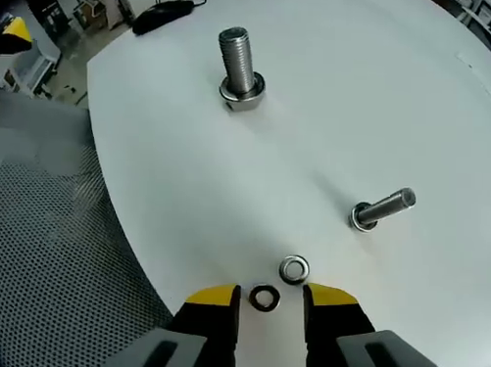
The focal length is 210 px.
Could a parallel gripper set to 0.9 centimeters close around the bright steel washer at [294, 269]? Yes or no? No.
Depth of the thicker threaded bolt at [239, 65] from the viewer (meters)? 0.12 meters.
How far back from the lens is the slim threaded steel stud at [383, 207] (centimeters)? 9 centimeters.
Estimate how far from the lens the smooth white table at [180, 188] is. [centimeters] 14 centimeters.
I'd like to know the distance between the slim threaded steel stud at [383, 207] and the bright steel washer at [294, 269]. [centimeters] 7 centimeters.
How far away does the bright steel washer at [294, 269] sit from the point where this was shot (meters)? 0.13 meters.
